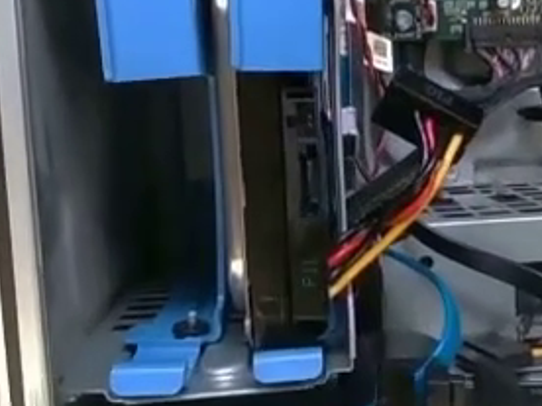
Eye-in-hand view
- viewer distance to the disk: 189 mm
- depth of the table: can't see any table
